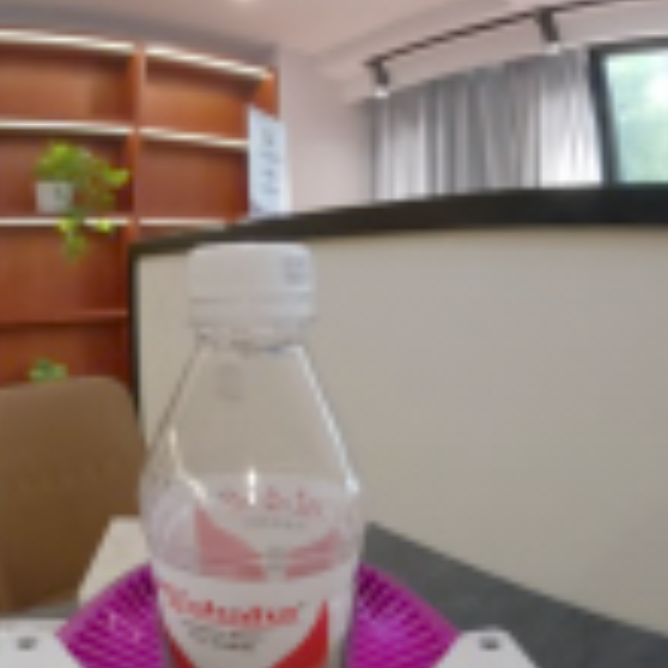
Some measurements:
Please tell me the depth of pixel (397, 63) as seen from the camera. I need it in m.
2.58
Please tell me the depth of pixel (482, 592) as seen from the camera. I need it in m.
0.51
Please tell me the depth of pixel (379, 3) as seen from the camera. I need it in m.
2.16
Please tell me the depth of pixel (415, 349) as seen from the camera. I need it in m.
0.63
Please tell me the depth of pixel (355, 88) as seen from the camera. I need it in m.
2.83
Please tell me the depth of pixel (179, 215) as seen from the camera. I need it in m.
2.52
